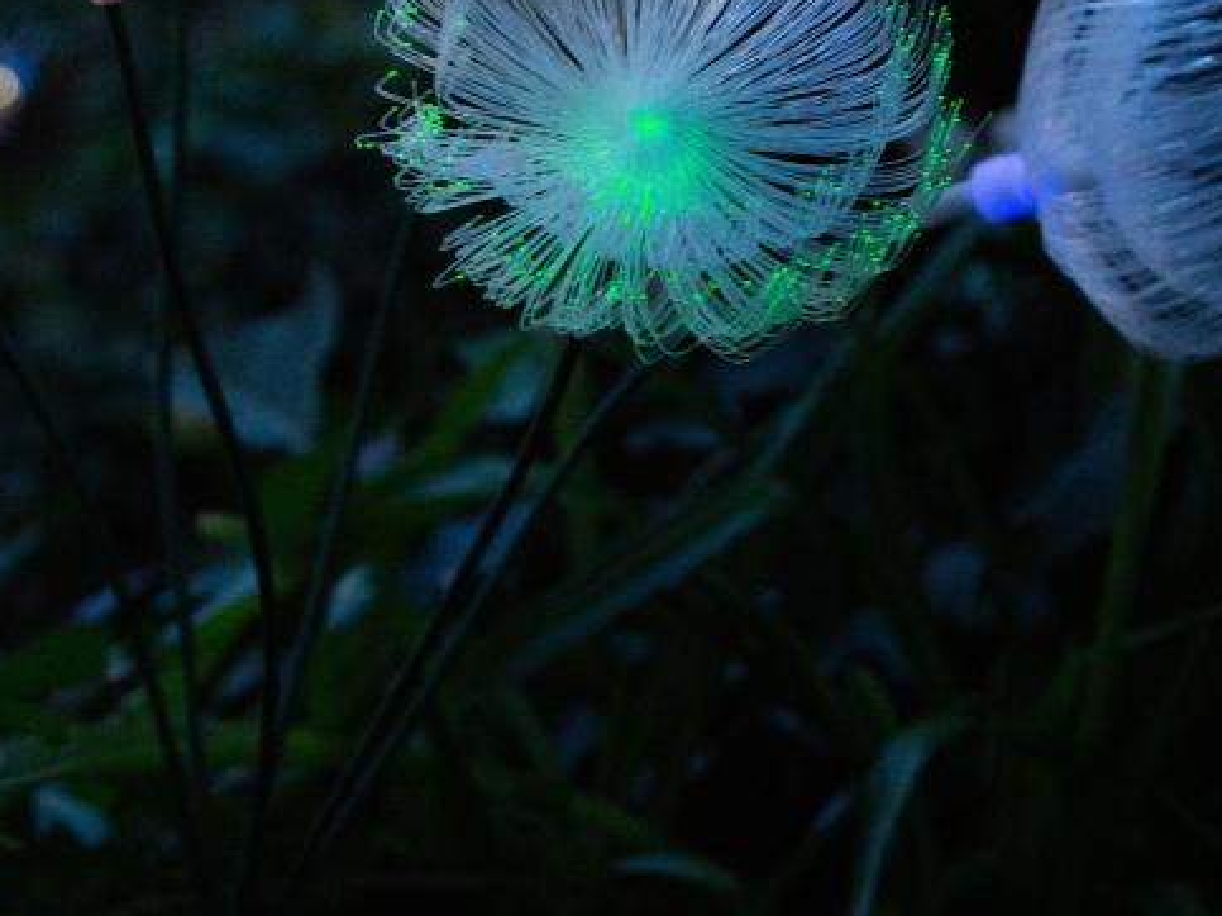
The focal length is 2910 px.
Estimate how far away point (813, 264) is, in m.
0.485
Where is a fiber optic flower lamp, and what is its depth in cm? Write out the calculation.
Location: (671, 89)
Opposite edges: (393, 94), (950, 105)
Size in pixels = √((950 - 393)² + (105 - 94)²) = 557 px
True size ≈ 9.2 cm
Depth = focal length · true size / size in pixels = 2910 · 9.2 / 557 = 48.1 cm
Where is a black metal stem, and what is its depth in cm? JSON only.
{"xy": [261, 573], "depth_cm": 50.7}
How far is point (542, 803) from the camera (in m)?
0.671
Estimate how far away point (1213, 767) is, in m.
0.722
